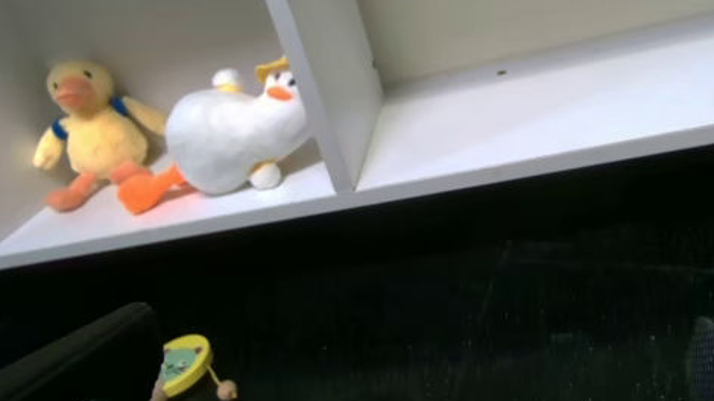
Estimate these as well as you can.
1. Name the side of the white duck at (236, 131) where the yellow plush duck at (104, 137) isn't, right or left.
right
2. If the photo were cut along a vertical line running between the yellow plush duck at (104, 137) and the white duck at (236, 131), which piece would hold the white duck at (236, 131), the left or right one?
right
